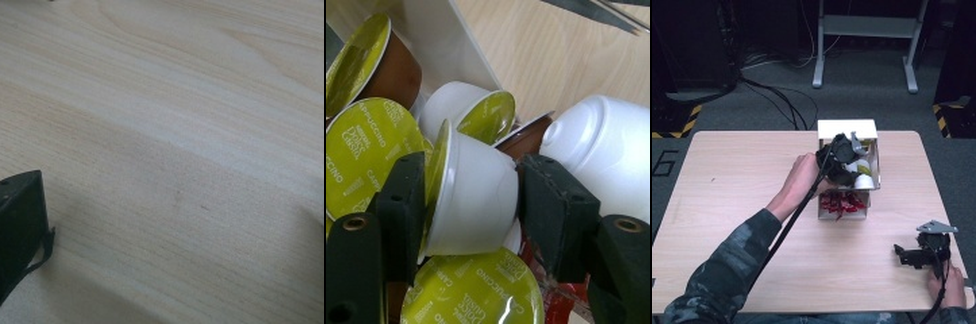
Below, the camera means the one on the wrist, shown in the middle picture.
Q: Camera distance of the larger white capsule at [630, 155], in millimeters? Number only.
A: 92
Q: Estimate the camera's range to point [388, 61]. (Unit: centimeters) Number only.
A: 11.8
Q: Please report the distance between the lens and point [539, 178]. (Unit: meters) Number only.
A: 0.082
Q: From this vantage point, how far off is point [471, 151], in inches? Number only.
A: 3.8
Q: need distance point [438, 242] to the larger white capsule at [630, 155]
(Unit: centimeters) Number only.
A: 6.3
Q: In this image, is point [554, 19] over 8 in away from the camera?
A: Yep
